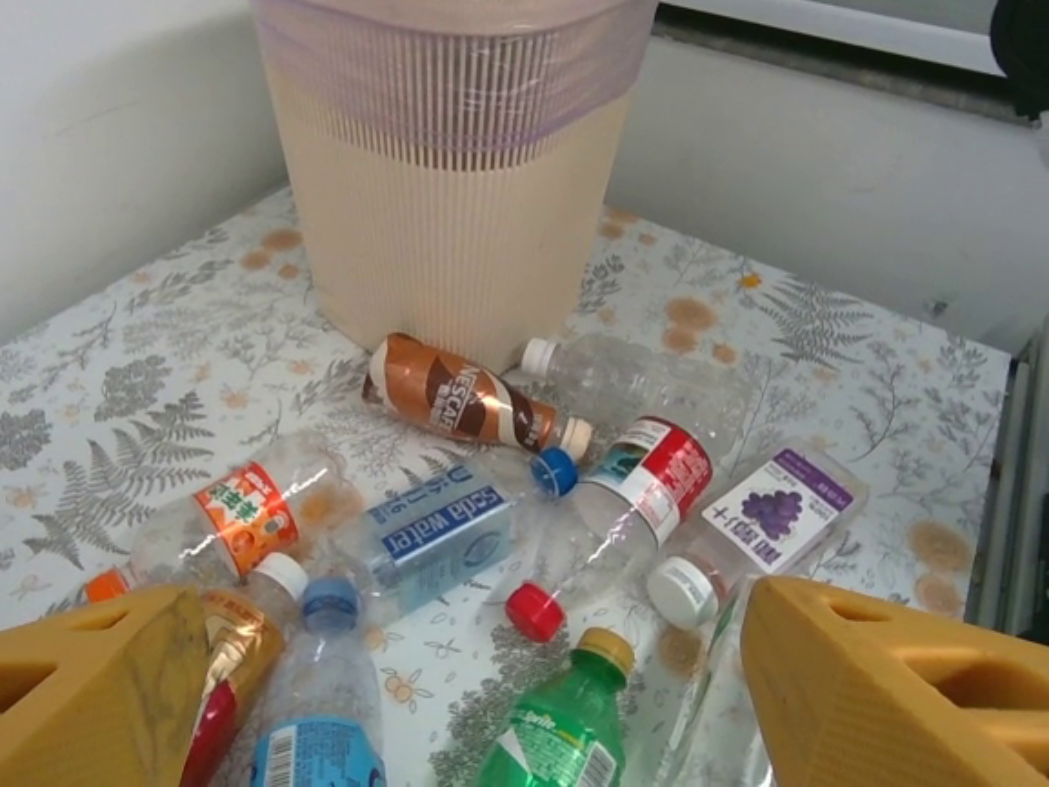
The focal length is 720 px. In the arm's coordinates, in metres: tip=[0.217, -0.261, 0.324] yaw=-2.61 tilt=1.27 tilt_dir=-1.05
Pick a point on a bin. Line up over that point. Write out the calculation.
Bin: pixel (448, 188)
Spot straight below the gripper: below the image
Offset right in the image ~ -0.008 m
Offset up in the image ~ 0.347 m
Image right, in the arm's axes = (cos(yaw), sin(yaw)) = (cos(-2.61), sin(-2.61)) = (-0.862, -0.507)
Image up, in the arm's axes = (-sin(yaw), cos(yaw)) = (0.507, -0.862)
Move = offset right * image right + offset up * image up = -0.008 * (-0.862, -0.507) + 0.347 * (0.507, -0.862) = (0.183, -0.295) m
Target = tip + move = (0.217, -0.261) + (0.183, -0.295) = (0.400, -0.556) m
Distance to move = sqrt(0.183**2 + (-0.295)**2) = 0.347 m
Lined up before moving (within 0.02 m)? 0.347 >= 0.02, so no
